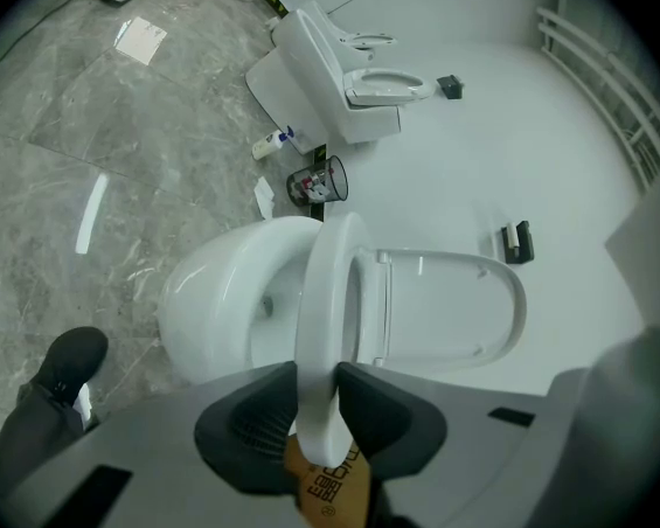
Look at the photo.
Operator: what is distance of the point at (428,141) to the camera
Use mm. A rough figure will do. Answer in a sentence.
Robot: It's roughly 897 millimeters from the lens.
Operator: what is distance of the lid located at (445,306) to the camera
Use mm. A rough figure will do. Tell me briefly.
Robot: About 532 millimeters from the camera.
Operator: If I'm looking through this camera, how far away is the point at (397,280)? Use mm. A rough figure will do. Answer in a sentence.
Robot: I'd say 578 millimeters.
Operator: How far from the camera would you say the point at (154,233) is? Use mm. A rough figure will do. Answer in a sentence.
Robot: I'd estimate 345 millimeters.
